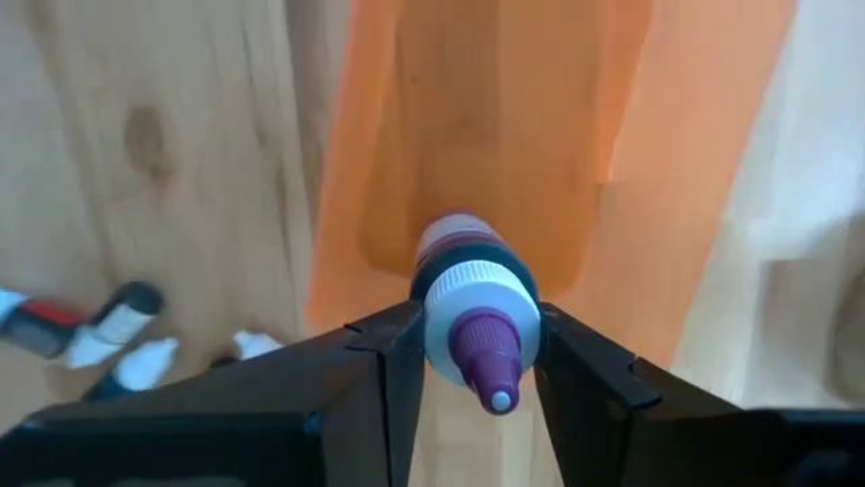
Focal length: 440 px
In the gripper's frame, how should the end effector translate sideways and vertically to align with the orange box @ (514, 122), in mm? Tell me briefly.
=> The gripper should go 20 mm right and 39 mm up.
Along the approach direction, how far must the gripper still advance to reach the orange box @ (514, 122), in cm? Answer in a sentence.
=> The gripper's remaining advance to be level with the orange box @ (514, 122) is 10.1 cm.
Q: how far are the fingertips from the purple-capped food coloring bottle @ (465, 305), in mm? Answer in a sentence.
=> The straight-line distance between the gripper tips and the purple-capped food coloring bottle @ (465, 305) is 17 mm.
